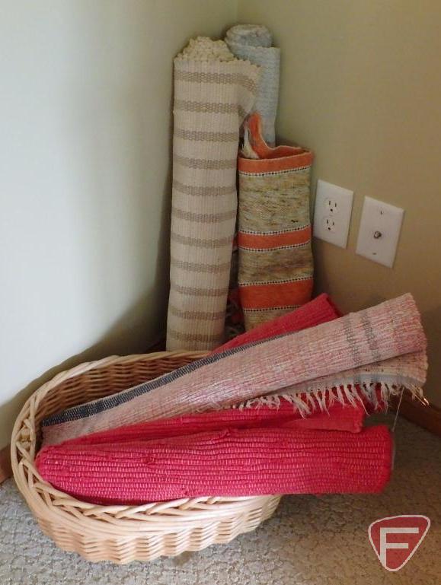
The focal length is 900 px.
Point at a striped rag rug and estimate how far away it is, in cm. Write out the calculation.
Pixel: (273, 373)
Opposite edges: (45, 424), (423, 339)
Span in pixels = sqrt((423 - 45)^2 + (424 - 339)^2) = 387 px
Actual span: about 62.5 cm
Depth = focal length * actual span / span in pixels = 900 * 62.5 / 387 = 145.3 cm
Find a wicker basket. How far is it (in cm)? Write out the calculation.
Pixel: (121, 520)
Opposite edges: (30, 399), (203, 548)
Span in pixels = sqrt((203 - 30)^2 + (548 - 399)^2) = 228 px
Actual span: about 35.3 cm
Depth = focal length * actual span / span in pixels = 900 * 35.3 / 228 = 139.3 cm
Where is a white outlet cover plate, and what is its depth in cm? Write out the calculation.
Pixel: (379, 231)
Opposite edges: (378, 263), (380, 201)
Span in pixels = sqrt((380 - 378)^2 + (263 - 201)^2) = 62 px
Actual span: about 11.0 cm
Depth = focal length * actual span / span in pixels = 900 * 11.0 / 62 = 159.7 cm
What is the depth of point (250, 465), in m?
1.36
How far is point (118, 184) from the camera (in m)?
1.51
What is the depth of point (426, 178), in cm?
147.9
